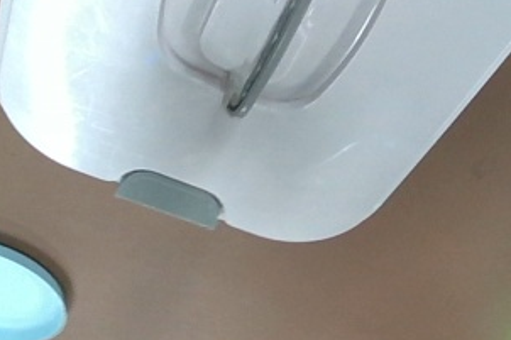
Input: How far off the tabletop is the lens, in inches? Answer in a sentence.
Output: It's 17 in up.
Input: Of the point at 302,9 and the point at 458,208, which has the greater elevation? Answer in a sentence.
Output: It's the point at 302,9.
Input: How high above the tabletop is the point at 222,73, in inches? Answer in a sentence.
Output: Its height is 6 in.
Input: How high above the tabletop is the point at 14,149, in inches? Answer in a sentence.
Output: It's 0 in up.
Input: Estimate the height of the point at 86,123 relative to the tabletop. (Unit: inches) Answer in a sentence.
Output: Its height is 6 in.
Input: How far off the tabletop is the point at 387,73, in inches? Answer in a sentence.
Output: It's 6 in up.
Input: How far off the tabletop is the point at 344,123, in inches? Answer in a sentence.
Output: It's 6 in up.
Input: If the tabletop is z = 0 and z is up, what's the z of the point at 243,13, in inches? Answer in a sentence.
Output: It's 6 in up.
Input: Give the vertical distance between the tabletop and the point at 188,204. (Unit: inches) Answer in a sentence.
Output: It's 6 in up.
